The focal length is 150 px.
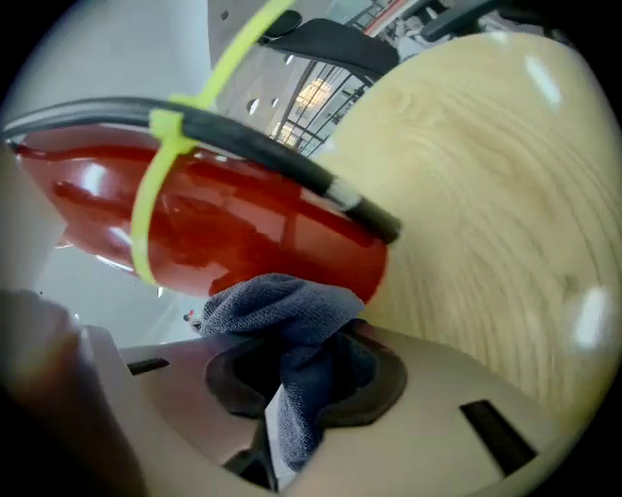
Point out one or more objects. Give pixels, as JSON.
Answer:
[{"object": "cloth", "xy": [292, 321]}, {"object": "yellow-green tie", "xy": [150, 194]}]

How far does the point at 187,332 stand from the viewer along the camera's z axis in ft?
11.655
